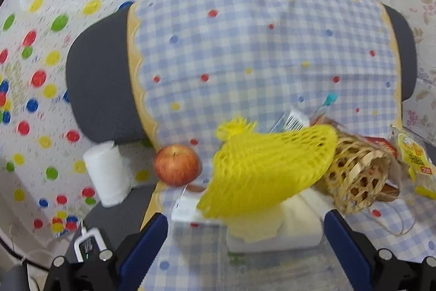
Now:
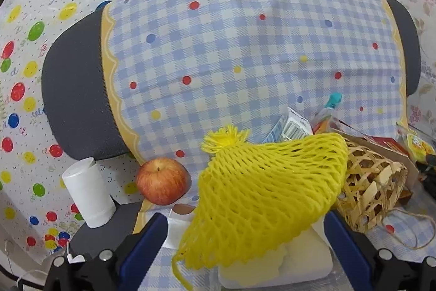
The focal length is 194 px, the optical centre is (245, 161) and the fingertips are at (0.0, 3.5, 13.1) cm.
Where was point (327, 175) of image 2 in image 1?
[318, 158]
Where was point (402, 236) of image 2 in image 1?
[387, 220]
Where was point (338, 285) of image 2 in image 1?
[328, 254]
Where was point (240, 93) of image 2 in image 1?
[250, 91]
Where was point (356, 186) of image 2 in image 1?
[343, 167]
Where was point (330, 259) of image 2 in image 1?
[320, 228]
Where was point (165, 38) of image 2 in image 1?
[187, 40]
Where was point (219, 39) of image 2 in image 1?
[234, 44]
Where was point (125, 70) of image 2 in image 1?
[150, 65]
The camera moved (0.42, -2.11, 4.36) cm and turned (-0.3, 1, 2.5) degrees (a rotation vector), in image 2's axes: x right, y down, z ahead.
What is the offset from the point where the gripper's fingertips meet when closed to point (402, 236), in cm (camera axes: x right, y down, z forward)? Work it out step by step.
Match in image 1: (387, 220)
Lens distortion: too large to triangulate
Estimated depth ≈ 17.0 cm
Right of the camera ≈ 19.7 cm
Down from the camera ≈ 9.5 cm
From the fingertips = (right, down, depth) - fingertips = (19.7, 9.5, 17.0) - (0.0, 3.5, 13.1) = (19.7, 6.0, 3.9) cm
Is that point where the fingertips would close? no
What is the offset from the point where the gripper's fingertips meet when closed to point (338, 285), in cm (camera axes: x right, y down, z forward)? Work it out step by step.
Match in image 1: (328, 254)
Lens distortion: too large to triangulate
Estimated depth ≈ 14.8 cm
Right of the camera ≈ 9.3 cm
Down from the camera ≈ 12.4 cm
From the fingertips = (right, down, depth) - fingertips = (9.3, 12.4, 14.8) - (0.0, 3.5, 13.1) = (9.3, 8.9, 1.7) cm
Is that point where the fingertips would close? no
